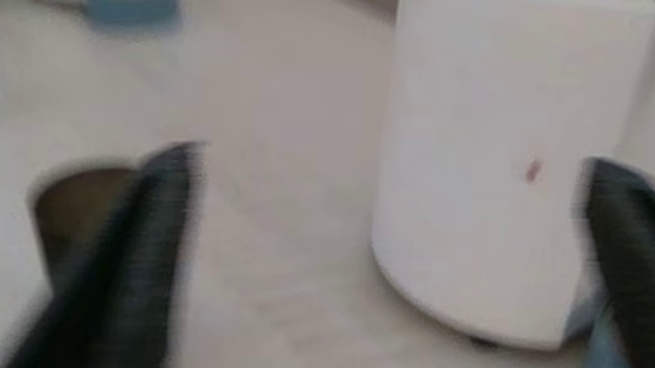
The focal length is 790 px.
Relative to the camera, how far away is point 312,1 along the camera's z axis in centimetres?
113.1

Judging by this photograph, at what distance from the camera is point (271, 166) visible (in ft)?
2.37

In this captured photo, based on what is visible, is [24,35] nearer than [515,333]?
No

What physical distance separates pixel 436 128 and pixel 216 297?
0.20m

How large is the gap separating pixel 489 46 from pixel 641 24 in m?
0.08

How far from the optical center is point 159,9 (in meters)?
0.99

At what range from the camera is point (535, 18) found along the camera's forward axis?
41.2 cm

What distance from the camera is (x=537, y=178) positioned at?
17.61 inches

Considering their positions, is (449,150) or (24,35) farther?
(24,35)

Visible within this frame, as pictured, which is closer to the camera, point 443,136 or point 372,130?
point 443,136

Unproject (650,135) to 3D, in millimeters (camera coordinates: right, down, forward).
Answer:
(179, -27, 439)

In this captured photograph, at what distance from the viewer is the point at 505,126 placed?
441 mm

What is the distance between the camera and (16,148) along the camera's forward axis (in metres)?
0.72

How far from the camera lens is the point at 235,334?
1.710 feet

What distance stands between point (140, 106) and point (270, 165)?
0.586ft

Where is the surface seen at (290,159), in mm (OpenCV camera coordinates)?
(-34, -23, 736)

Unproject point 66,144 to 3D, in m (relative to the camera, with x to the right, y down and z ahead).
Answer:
(-0.243, -0.037, 0.733)

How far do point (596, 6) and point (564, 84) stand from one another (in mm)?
43

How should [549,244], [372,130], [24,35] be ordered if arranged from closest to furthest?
1. [549,244]
2. [372,130]
3. [24,35]

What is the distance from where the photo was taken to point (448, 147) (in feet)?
1.54

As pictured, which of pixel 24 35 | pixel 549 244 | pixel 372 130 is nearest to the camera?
pixel 549 244

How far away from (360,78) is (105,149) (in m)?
0.32

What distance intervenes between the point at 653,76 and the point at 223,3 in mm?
789
